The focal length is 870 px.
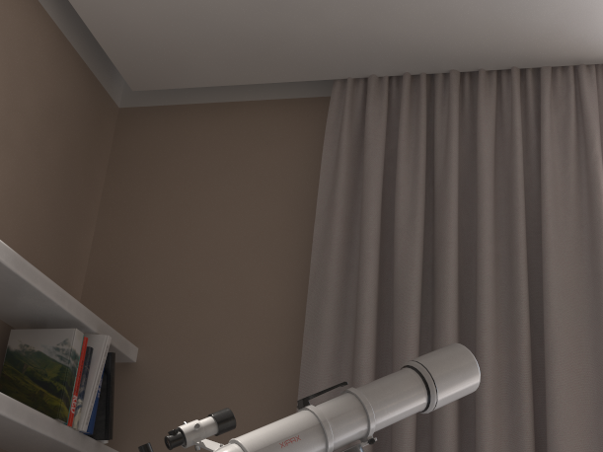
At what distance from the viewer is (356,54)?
9.18 feet

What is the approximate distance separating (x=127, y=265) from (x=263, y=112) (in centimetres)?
70

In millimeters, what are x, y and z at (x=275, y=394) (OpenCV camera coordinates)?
(-75, 500, 2572)

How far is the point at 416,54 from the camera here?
9.07 ft

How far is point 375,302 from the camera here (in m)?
2.49

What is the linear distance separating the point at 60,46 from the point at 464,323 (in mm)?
1529

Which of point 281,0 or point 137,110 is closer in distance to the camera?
point 281,0

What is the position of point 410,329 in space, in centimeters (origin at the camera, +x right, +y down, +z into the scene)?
(30, 29, 239)

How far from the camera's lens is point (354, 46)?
9.07 ft

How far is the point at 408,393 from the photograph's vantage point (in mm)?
1773

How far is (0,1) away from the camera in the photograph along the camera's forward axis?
2542mm

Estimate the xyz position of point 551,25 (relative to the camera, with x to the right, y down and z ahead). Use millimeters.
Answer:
(747, -600, 2573)

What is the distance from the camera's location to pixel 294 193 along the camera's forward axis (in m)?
2.87

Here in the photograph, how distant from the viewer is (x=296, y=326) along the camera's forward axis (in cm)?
266

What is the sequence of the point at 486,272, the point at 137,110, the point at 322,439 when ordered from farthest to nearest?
the point at 137,110 > the point at 486,272 > the point at 322,439

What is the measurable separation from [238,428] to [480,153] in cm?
110

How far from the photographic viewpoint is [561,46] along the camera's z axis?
8.72 feet

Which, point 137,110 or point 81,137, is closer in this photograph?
point 81,137

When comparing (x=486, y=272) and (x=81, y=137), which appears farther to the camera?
(x=81, y=137)

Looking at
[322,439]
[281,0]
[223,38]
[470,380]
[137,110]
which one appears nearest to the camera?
[322,439]

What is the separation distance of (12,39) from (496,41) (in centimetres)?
142

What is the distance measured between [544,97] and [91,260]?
1.56 meters

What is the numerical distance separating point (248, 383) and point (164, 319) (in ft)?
1.20
